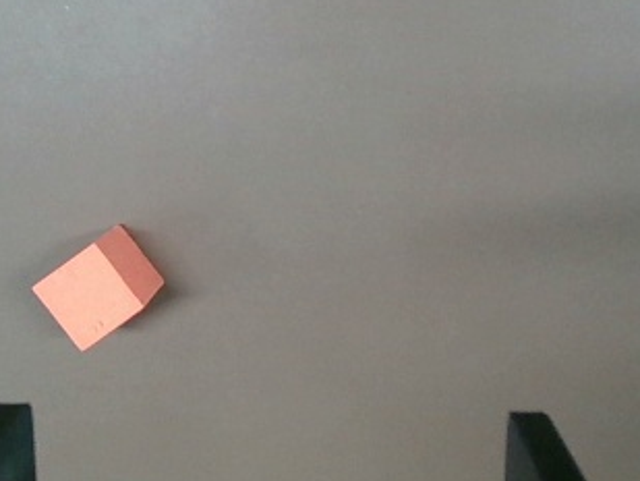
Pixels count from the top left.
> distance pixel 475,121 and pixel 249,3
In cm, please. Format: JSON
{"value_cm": 19.3}
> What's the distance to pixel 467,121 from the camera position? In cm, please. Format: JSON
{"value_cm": 60.6}
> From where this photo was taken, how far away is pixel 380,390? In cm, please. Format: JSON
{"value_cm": 66.3}
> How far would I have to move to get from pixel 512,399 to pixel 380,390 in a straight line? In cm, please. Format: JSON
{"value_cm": 10.6}
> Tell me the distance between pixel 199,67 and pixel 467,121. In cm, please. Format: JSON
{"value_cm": 20.8}
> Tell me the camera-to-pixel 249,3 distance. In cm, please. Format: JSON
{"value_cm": 59.1}
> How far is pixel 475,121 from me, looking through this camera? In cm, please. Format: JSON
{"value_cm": 60.6}
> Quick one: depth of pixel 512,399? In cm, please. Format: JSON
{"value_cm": 66.0}
